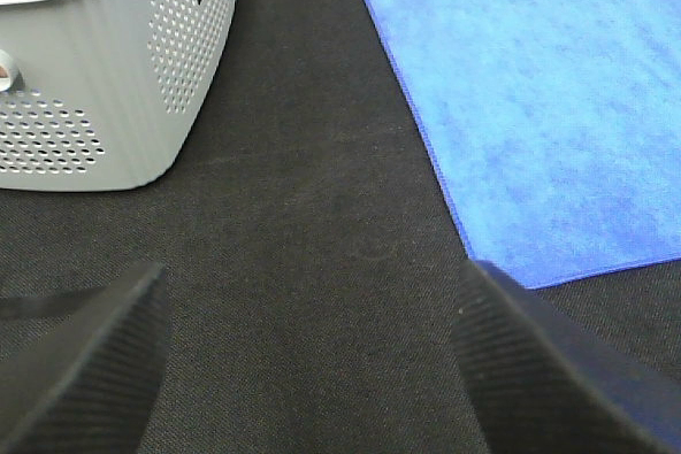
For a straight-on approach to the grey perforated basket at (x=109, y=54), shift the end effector 12.4 centimetres left and 0.2 centimetres up.
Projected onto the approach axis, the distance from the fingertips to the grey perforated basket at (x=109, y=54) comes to 26.2 centimetres.
